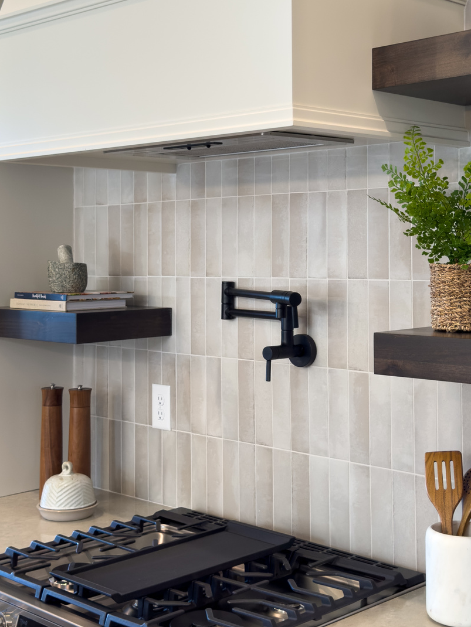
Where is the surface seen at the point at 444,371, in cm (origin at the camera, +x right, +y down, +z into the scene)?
(34, 9, 134)

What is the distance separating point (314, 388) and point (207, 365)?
1.14 ft

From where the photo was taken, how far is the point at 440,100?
5.10 ft

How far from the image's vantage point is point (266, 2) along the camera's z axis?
53.1 inches

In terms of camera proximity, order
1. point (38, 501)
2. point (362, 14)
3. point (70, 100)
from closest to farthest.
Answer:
point (362, 14) < point (70, 100) < point (38, 501)

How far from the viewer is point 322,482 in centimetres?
185

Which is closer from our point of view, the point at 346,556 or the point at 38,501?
the point at 346,556

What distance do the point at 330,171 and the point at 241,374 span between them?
54cm

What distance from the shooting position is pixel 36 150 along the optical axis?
1.81 meters

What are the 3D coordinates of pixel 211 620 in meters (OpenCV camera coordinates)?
(-0.04, 0.52, 1.42)

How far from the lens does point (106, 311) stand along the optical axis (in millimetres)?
2066

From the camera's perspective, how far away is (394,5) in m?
1.48

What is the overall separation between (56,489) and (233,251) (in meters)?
0.74

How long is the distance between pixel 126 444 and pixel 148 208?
667 millimetres

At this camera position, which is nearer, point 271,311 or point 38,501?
point 271,311

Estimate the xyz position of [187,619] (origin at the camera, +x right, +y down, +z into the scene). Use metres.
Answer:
(-0.08, 0.53, 1.45)

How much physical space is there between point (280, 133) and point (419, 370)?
474mm

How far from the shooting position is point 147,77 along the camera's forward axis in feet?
5.10

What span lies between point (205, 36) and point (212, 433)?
1.02m

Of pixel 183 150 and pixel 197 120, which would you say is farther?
pixel 183 150

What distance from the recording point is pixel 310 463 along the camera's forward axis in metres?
1.87

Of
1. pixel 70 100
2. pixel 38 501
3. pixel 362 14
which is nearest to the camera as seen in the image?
pixel 362 14

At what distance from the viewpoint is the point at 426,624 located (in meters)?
1.46
